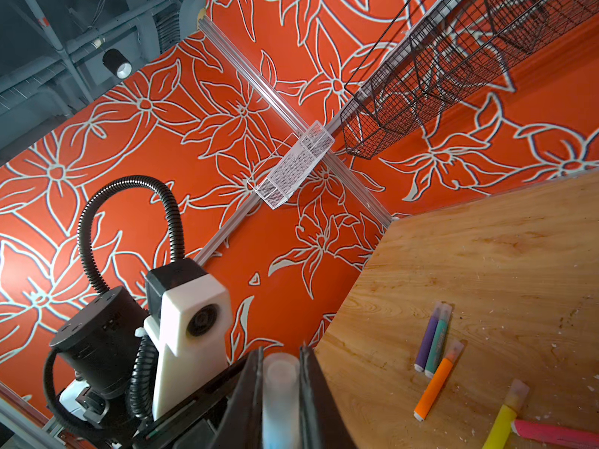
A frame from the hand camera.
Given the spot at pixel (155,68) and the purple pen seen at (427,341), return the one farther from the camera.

the spot at pixel (155,68)

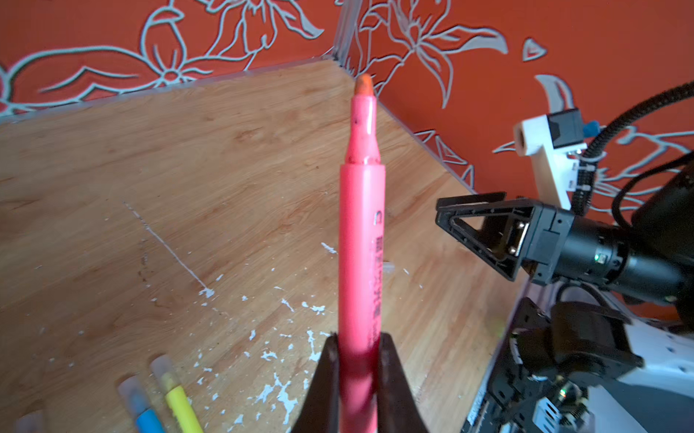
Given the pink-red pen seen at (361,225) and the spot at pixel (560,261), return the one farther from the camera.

the spot at pixel (560,261)

